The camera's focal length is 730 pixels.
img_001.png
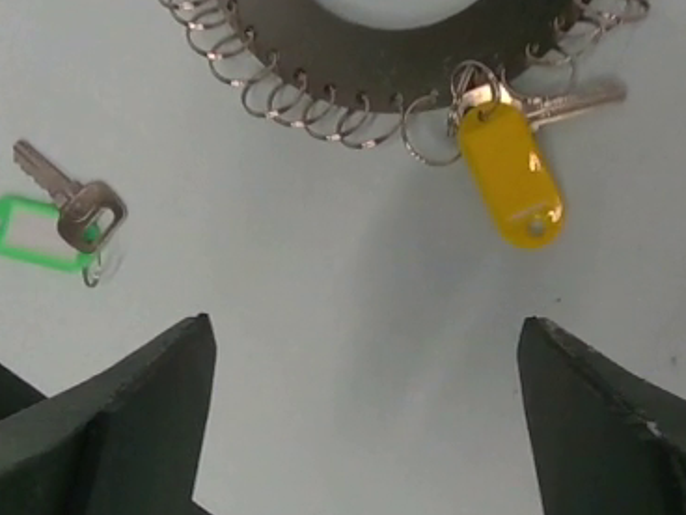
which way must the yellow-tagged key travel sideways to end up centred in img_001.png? left
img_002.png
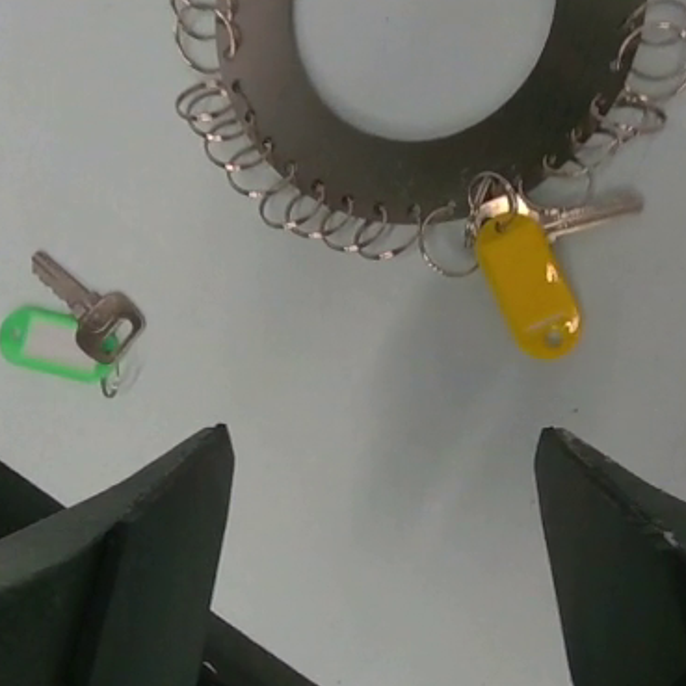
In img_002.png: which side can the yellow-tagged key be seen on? right
